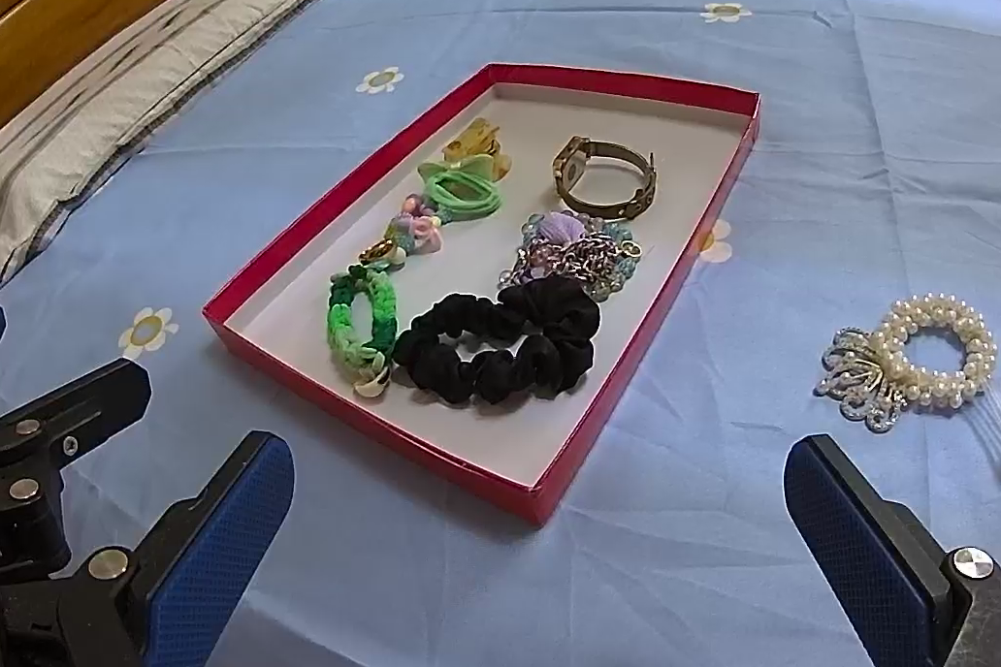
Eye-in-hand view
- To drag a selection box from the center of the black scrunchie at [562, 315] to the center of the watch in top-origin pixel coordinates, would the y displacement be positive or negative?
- negative
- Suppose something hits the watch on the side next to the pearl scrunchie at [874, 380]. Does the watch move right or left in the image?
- left
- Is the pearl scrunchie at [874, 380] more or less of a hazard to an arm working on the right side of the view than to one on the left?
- more
